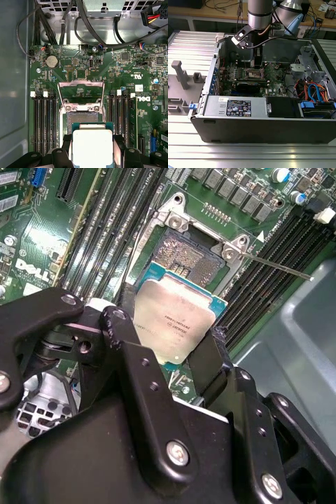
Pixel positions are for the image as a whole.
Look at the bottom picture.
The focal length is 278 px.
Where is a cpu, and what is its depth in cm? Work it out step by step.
Position in the image: (174, 311)
Opposite edges: (135, 300), (202, 337)
Size in the image = sqrt((202 - 135)**2 + (337 - 300)**2) = 77 px
Physical size ~ 4.1 cm
Distance from the camera = focal length * physical size / size in the image = 278 * 4.1 / 77 = 14.8 cm
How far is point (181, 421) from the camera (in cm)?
7.0
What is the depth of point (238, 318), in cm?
23.4
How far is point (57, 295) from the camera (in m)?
0.101
